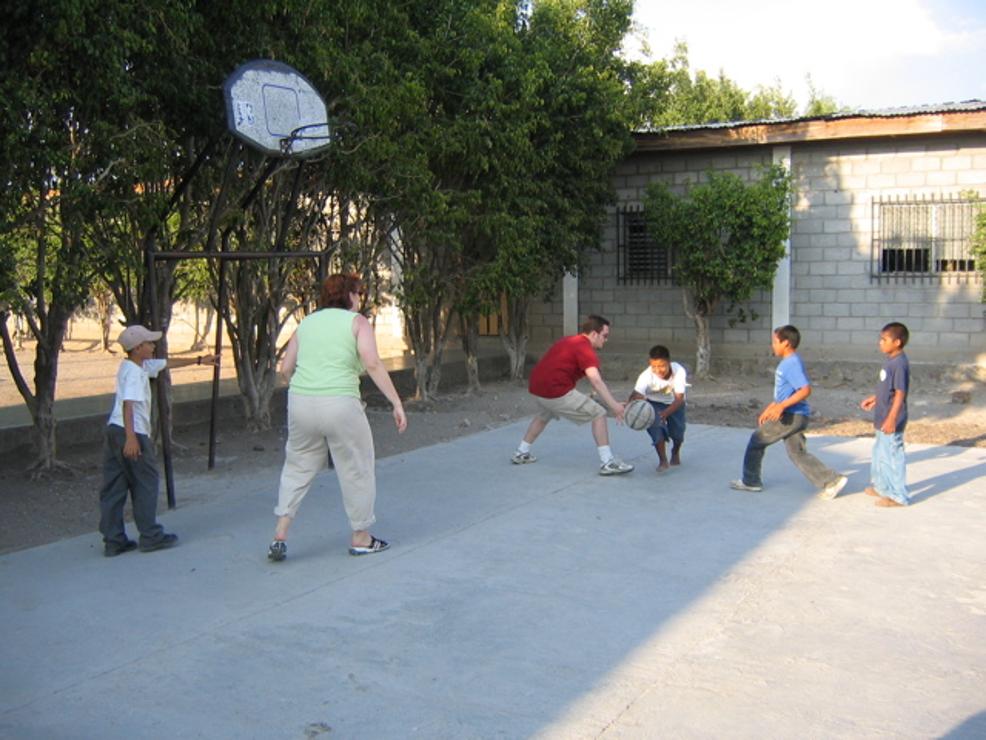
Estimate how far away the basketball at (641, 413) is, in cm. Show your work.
Edge pixels: (639, 399), (639, 431)
Physical span ≈ 25.9 cm
Span in pixels = 431 - 399 = 32 px
Focal length ≈ 980 px
Distance from the camera = focal length · physical span / span in pixels = 980 · 25.9 / 32 = 793.2 cm
